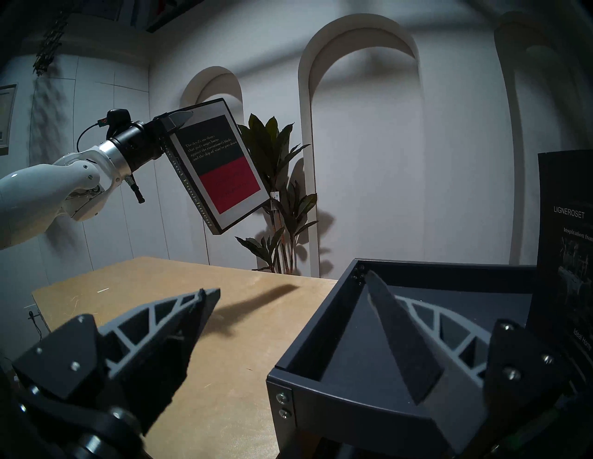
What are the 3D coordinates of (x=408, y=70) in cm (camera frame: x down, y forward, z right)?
(-107.2, 133.0, 77.1)

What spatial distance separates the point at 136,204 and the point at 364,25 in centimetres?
249.8

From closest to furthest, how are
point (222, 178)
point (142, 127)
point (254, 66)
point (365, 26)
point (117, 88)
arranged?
1. point (142, 127)
2. point (222, 178)
3. point (365, 26)
4. point (254, 66)
5. point (117, 88)

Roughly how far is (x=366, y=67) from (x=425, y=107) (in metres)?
0.56

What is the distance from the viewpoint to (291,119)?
1.56m

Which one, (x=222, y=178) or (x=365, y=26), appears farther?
(x=365, y=26)

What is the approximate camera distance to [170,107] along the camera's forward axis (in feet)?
6.68

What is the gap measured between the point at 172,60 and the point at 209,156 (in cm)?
233.9

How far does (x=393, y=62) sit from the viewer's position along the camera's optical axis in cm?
136.2

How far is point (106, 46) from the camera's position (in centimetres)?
157.6

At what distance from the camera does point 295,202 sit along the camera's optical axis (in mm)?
1609

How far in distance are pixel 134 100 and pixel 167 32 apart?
0.81 m

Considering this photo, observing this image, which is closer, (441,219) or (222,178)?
(222,178)

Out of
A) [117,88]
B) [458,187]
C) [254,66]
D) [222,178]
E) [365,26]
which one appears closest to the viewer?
[222,178]

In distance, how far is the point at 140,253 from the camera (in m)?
2.15

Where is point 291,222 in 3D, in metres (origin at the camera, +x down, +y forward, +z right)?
(-0.058, 1.595, -0.018)

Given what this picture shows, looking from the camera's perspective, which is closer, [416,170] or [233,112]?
[416,170]

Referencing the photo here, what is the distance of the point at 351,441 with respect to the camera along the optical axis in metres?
0.16

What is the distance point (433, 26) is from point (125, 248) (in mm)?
2989

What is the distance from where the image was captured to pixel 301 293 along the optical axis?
0.63 metres

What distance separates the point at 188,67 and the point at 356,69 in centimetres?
153.0

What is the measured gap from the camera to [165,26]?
189.7 centimetres

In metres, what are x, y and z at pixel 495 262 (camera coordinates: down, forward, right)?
(0.190, 1.167, 1.195)
